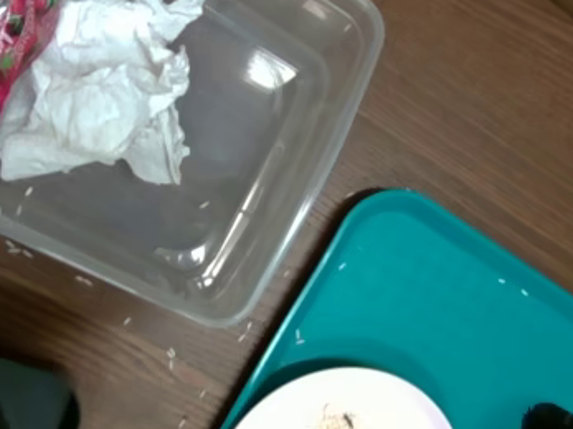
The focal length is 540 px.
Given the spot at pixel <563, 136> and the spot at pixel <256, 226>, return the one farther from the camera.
The spot at pixel <563, 136>.
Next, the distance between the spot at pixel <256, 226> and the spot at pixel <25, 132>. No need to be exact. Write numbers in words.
Fifteen centimetres.
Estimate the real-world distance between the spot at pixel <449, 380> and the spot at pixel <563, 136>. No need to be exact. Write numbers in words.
Twenty-one centimetres.
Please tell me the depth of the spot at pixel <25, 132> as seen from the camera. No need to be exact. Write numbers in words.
Thirty centimetres.
